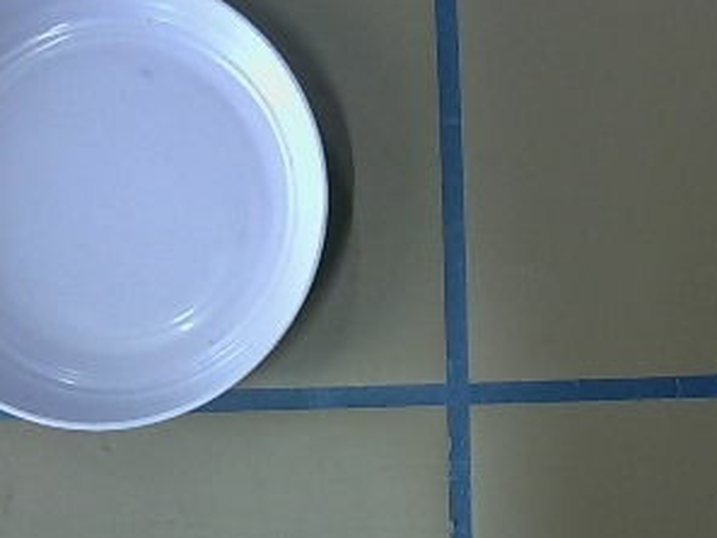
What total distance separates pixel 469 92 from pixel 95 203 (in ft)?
0.571

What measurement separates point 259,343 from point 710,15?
0.802 ft

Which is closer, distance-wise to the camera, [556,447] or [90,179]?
[556,447]

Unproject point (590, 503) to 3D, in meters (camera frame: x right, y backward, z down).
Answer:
(0.102, -0.482, 0.104)

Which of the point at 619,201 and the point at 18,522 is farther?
the point at 18,522

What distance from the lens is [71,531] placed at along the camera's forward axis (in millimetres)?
516

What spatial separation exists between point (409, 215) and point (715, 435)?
167 mm

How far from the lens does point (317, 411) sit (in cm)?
50.2

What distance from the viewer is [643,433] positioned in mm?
480

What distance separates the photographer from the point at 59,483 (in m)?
0.518

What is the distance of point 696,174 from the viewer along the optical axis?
1.583 feet

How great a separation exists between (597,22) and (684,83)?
47 mm

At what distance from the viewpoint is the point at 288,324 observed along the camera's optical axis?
0.480m

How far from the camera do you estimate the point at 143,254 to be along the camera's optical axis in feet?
1.689

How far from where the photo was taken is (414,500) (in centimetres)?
49.4

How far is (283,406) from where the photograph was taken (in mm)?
504

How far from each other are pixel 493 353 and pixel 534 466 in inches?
2.11

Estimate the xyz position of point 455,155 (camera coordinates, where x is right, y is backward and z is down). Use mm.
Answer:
(43, -499, -50)

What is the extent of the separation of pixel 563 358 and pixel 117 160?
217mm

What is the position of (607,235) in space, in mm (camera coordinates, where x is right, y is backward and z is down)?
(110, -487, -15)
